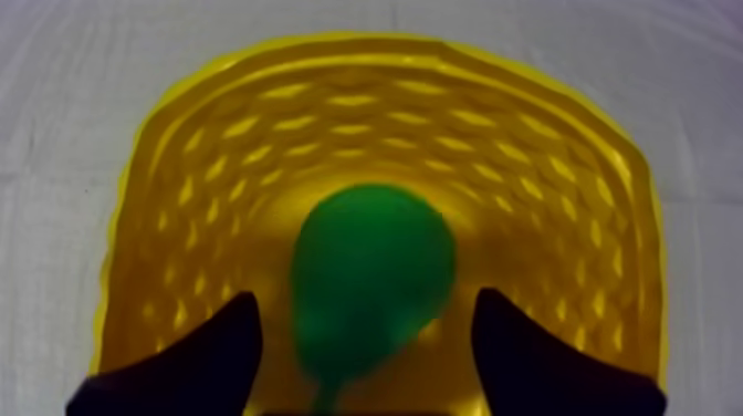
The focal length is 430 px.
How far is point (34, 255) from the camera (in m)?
0.191
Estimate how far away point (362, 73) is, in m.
0.149
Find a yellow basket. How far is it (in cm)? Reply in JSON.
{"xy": [365, 99], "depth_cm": 16.4}
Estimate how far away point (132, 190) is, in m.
0.109
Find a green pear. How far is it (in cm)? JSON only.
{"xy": [372, 271], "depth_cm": 21.3}
